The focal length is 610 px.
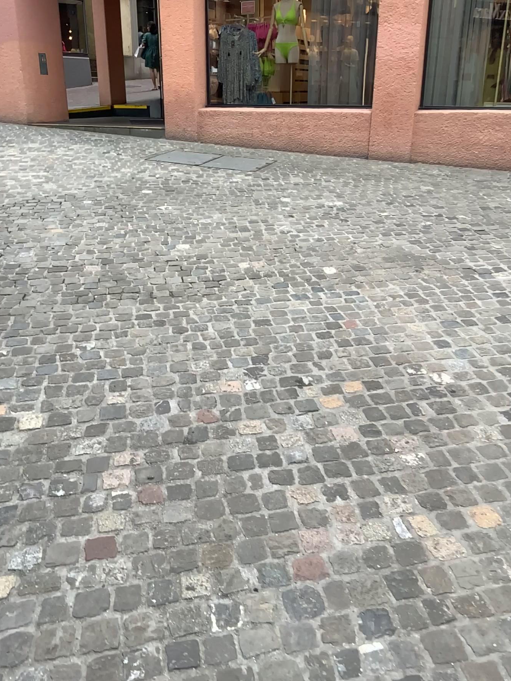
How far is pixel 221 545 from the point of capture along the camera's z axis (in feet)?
6.29

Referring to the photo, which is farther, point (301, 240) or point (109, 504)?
point (301, 240)

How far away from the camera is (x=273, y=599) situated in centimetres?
174

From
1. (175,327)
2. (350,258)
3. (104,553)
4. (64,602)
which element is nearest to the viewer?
(64,602)

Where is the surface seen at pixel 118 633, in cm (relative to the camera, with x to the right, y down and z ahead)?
(-37, 78, 165)

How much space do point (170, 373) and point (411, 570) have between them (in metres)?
1.42

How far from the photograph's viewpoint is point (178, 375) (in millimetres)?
2808

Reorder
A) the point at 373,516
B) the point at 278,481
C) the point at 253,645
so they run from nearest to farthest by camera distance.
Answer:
the point at 253,645
the point at 373,516
the point at 278,481

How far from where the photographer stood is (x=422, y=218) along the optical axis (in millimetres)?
4971

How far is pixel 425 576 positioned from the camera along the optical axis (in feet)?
5.92

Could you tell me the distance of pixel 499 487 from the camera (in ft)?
7.03

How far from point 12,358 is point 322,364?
4.88ft

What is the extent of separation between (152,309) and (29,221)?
1.94 m

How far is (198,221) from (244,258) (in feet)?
2.89

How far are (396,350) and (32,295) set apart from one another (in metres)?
2.12

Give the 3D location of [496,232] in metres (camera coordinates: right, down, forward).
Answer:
(1.85, -0.83, 4.66)

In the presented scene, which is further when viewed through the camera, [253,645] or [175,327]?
[175,327]

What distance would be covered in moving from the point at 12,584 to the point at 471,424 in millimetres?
1765

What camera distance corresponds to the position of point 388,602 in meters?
1.73

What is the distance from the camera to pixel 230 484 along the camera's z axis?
2.16 m

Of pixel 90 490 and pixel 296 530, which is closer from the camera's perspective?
pixel 296 530

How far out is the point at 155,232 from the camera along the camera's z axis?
15.2 ft

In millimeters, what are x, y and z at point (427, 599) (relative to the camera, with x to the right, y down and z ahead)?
(486, 729, 1733)
